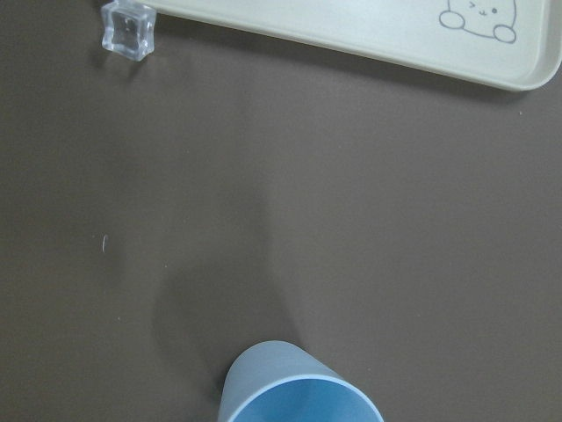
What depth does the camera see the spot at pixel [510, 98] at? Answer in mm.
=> 279 mm.
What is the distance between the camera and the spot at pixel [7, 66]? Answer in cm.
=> 21.7 cm.
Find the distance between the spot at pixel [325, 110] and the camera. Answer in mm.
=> 253 mm.
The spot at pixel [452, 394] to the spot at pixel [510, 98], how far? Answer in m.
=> 0.204 m.
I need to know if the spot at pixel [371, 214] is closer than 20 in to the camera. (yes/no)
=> Yes.
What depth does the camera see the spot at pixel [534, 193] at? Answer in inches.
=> 11.1 in.
